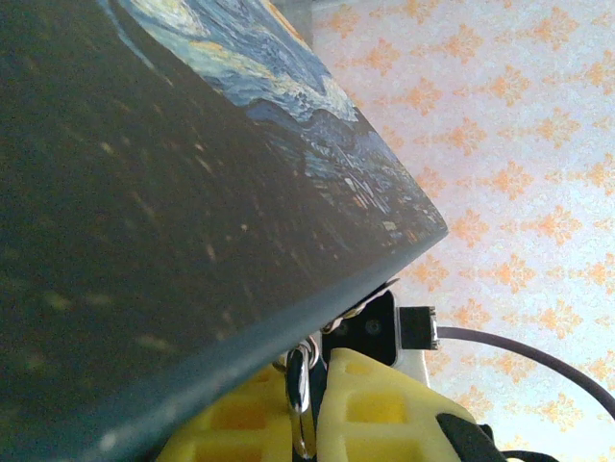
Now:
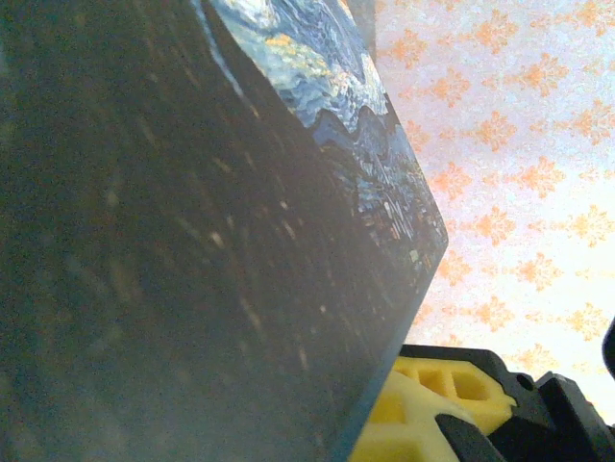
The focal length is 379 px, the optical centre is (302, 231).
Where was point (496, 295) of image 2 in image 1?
[472, 298]
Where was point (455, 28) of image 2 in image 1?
[425, 40]
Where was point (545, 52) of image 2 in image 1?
[509, 65]
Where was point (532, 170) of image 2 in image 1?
[502, 174]
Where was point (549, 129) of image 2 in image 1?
[515, 135]
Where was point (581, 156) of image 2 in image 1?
[546, 160]
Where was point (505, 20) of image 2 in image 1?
[471, 34]
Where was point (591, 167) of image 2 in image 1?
[555, 170]
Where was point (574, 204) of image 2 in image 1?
[541, 205]
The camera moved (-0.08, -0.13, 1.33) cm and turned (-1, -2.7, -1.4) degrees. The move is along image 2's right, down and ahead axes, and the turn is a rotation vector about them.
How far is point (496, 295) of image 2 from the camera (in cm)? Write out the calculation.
Same point in image 1: (472, 298)
Lens distortion: small
With the camera's turn undone = (472, 298) rotated by (1, 2.7, 1.4) degrees = (492, 297)
Parallax in x = 492 - 496 = -4 px, too small to triangulate
Estimated depth ≈ 60.3 cm
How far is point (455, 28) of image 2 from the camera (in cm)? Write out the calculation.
Same point in image 1: (425, 40)
Lens distortion: small
With the camera's turn undone = (425, 40) rotated by (1, 2.7, 1.4) degrees = (451, 32)
Parallax in x = 451 - 455 = -4 px, too small to triangulate
Estimated depth ≈ 57.0 cm
